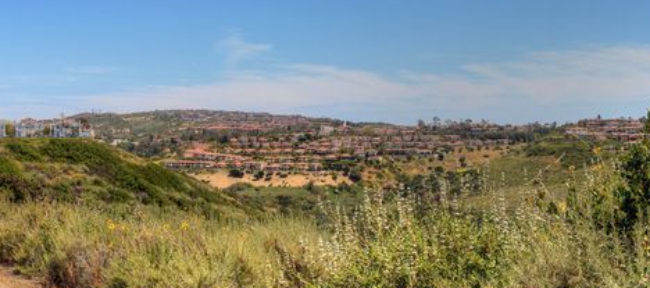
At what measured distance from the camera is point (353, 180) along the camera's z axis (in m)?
68.9

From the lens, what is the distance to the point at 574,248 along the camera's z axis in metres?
4.68

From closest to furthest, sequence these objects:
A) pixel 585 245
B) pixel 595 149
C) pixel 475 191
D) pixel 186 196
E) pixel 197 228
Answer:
pixel 585 245
pixel 595 149
pixel 475 191
pixel 197 228
pixel 186 196

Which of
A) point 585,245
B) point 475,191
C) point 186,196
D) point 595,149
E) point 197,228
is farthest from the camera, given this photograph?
point 186,196

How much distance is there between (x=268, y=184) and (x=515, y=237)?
7119 centimetres

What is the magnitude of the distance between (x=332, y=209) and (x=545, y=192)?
6.88ft

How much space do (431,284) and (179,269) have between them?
2.92 m

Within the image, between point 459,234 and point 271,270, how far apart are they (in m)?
2.22

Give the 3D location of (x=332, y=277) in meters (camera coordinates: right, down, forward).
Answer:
(0.06, 1.14, 5.70)

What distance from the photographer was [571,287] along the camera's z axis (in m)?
4.43

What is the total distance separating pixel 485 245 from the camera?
5514mm

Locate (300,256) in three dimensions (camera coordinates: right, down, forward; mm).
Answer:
(-288, 1289, 7603)

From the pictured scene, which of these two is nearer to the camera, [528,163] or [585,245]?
[585,245]

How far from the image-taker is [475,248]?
5.45m

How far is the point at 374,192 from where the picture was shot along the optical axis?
21.3 feet

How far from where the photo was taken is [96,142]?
5432 centimetres

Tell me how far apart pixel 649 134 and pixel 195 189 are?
1894 inches

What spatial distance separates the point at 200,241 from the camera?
8.31 metres

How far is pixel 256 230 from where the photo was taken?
862cm

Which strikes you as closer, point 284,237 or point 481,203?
point 481,203

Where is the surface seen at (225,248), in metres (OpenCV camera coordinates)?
(-1.16, 1.21, 7.60)

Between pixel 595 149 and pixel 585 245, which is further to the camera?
pixel 595 149

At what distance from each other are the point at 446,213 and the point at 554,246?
4.07 ft
